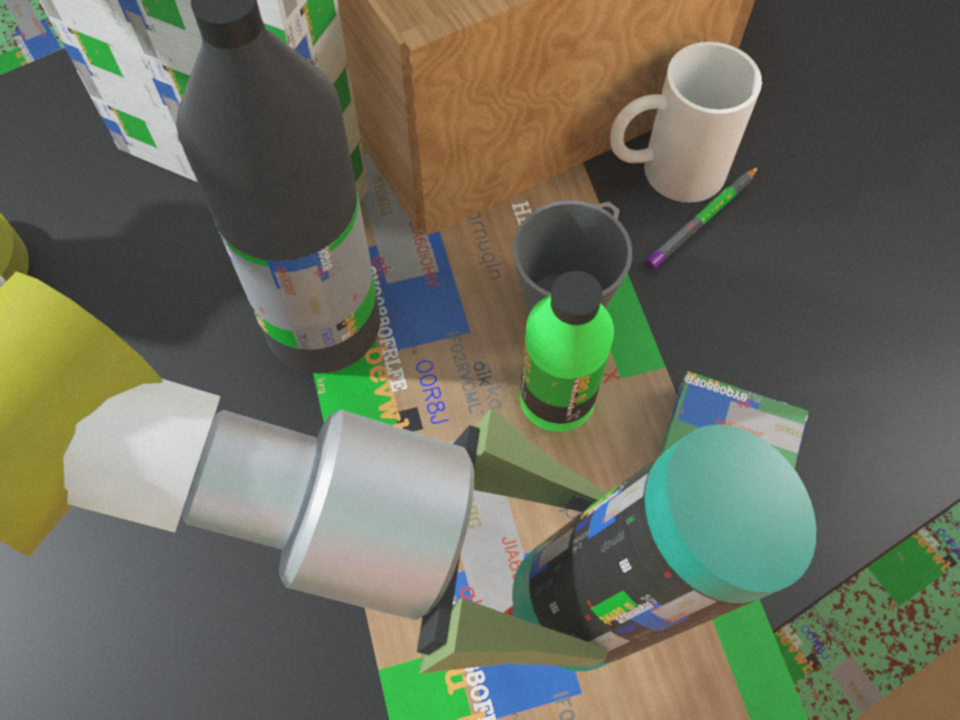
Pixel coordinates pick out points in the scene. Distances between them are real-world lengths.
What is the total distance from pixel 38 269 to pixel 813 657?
127.7cm

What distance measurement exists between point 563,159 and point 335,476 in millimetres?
465

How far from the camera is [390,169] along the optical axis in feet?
2.423

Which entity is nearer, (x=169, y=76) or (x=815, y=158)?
(x=169, y=76)

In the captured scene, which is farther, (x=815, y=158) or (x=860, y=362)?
(x=815, y=158)

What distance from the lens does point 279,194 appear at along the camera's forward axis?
1.637ft

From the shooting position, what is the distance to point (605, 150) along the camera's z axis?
78.4 cm

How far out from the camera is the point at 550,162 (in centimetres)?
75.5

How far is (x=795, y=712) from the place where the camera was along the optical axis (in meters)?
0.591

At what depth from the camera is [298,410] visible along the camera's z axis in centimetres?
68.1

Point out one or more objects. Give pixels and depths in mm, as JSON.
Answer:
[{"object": "bottle", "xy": [672, 546], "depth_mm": 336}]

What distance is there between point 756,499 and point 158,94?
20.78 inches

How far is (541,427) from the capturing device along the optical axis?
67.5cm

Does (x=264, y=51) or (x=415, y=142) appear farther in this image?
(x=415, y=142)

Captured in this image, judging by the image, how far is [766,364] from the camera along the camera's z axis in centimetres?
69.9

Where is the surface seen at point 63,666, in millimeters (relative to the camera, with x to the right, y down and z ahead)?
(-267, 196, 602)

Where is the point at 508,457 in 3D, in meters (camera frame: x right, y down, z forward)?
(0.013, 0.044, 0.419)

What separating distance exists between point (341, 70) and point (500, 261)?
7.51 inches
